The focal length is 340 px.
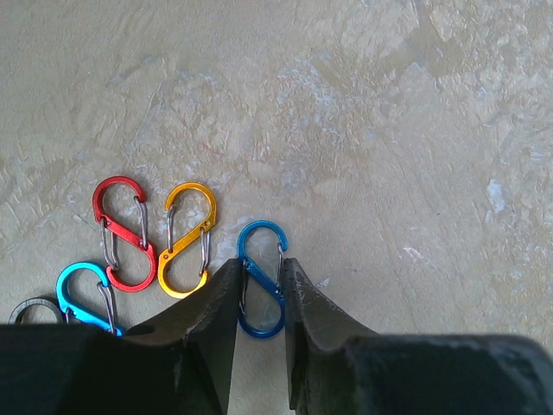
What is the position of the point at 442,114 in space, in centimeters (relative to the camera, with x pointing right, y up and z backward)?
(8.0, 4.7, -16.4)

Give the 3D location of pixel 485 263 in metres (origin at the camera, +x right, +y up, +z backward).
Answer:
(0.099, -0.026, -0.161)

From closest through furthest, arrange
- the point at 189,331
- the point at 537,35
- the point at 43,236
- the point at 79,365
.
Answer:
the point at 79,365
the point at 189,331
the point at 43,236
the point at 537,35

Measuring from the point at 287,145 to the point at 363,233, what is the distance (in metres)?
0.055

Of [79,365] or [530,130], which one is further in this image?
[530,130]

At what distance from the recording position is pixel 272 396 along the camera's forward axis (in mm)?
151

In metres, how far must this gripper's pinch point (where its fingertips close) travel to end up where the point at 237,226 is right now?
0.022

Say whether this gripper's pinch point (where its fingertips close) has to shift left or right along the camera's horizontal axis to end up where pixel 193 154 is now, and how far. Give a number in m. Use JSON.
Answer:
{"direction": "left", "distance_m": 0.032}

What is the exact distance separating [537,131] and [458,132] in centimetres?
4.1

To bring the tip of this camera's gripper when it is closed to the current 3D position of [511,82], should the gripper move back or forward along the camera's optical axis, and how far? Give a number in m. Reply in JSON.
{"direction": "forward", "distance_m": 0.019}

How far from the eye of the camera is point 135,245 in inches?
5.74

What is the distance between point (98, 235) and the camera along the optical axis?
0.150 meters

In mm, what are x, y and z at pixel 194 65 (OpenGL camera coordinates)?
(-40, 68, -157)

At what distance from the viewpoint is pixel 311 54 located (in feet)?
0.528

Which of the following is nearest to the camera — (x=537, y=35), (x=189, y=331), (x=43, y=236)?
(x=189, y=331)

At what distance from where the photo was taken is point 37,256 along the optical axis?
0.148m

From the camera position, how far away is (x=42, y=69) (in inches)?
5.99

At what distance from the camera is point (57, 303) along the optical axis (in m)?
0.147

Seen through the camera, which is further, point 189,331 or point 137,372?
point 189,331

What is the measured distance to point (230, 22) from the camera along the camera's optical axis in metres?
0.159

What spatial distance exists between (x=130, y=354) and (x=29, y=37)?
178mm

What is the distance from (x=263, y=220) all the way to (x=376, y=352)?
0.407ft

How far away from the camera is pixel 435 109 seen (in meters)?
0.164

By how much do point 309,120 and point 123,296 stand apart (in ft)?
0.383

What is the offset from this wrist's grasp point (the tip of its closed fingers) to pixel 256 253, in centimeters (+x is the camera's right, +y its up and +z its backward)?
(-0.3, 0.5, -0.6)

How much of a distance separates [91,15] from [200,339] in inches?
6.43

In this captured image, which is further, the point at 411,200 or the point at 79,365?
the point at 411,200
